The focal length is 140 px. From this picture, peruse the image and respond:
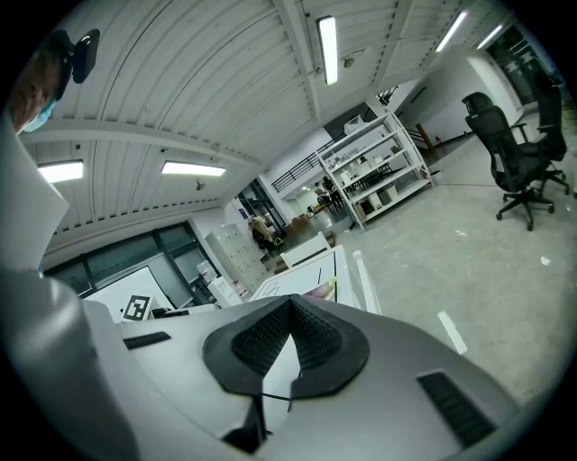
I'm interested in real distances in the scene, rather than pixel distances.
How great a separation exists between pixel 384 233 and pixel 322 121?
2751 millimetres

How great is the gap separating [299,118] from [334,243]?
9.176ft

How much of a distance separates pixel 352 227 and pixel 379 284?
1971 mm

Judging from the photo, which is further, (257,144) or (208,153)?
(257,144)

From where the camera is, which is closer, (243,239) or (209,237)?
(209,237)

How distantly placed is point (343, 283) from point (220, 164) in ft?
9.766

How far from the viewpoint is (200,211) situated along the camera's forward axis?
10.444 feet

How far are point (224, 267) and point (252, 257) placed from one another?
30.61 inches

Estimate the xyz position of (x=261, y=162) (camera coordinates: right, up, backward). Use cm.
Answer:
(-72.3, 167.2, -315.3)

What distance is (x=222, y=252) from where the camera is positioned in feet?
9.341

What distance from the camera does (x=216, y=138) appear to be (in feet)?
5.810

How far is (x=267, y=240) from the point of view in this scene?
4161mm

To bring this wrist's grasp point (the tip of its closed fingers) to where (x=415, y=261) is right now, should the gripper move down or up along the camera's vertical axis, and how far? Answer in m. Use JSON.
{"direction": "down", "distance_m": 0.264}

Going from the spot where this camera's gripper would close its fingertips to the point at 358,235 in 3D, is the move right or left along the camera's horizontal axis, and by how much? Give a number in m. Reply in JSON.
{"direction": "right", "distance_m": 1.291}

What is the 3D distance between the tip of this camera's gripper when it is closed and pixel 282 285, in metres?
0.609

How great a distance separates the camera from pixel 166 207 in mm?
2360

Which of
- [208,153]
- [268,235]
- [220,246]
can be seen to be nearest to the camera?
[208,153]

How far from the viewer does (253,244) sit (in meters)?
4.131

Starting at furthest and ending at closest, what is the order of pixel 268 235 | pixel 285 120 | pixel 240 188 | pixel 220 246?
pixel 268 235, pixel 240 188, pixel 220 246, pixel 285 120

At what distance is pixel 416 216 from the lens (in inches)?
64.80

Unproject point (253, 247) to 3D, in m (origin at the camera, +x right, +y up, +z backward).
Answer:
(-1.135, -0.540, -4.058)

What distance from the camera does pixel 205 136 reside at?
1.591 metres

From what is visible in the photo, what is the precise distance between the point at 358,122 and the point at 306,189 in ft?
8.895

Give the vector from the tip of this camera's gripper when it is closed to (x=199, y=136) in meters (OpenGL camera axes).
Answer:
(-1.313, 1.403, -1.420)

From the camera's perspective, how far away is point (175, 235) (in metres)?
2.671

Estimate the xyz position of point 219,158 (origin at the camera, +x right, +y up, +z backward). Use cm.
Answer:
(-135.7, 136.2, -224.5)
